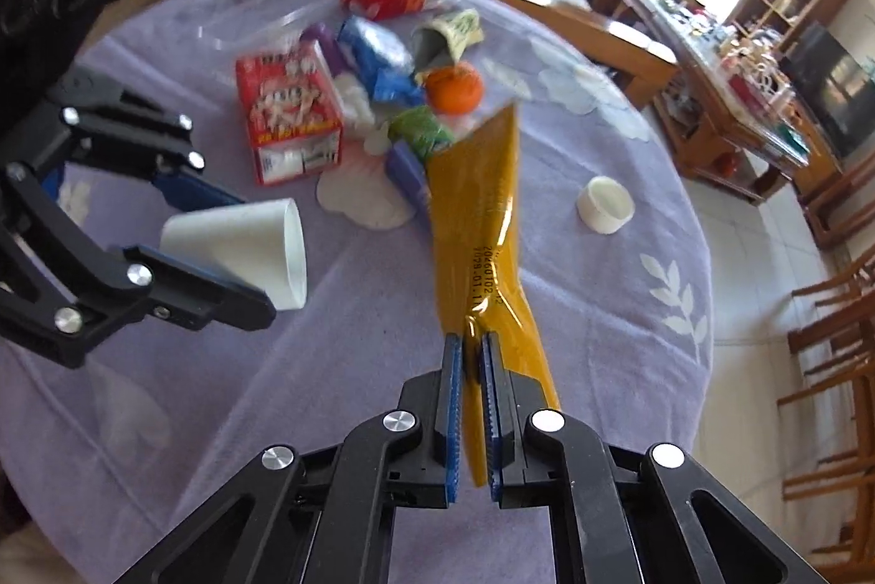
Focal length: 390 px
Q1. Measure the width of the white cap at 605,206 from the image. (in cm) No need to be exact.
A1. roughly 3 cm

Q2. Who's farther from the camera here, the yellow foil wrapper at 479,225 or the white cap at 605,206?
A2. the white cap

